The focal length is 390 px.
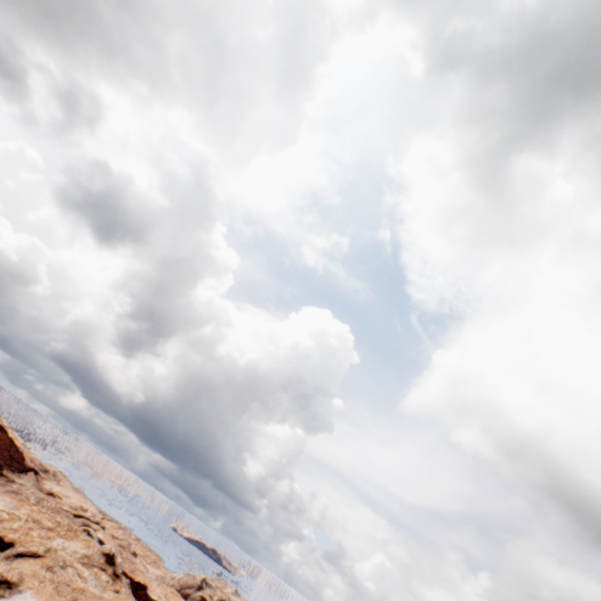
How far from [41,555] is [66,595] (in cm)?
490

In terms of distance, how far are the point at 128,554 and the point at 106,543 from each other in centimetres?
1245

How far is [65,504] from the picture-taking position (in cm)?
7258

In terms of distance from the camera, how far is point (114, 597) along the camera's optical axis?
4331cm

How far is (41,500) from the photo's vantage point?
195 feet

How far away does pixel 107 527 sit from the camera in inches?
2971

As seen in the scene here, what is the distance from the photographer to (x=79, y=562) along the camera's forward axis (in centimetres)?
5132

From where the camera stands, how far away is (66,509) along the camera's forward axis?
7063cm

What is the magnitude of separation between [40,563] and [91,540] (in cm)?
2435

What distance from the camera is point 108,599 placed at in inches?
1667

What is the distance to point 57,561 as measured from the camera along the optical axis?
41.1 metres

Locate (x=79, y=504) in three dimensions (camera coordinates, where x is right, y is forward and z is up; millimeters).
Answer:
(-44883, 76716, -41974)

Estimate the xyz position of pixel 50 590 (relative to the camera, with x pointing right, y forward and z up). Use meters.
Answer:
(-23.27, 34.50, -27.23)

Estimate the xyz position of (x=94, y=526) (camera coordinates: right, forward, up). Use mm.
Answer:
(-36160, 65821, -40037)

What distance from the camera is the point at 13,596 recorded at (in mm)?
30728
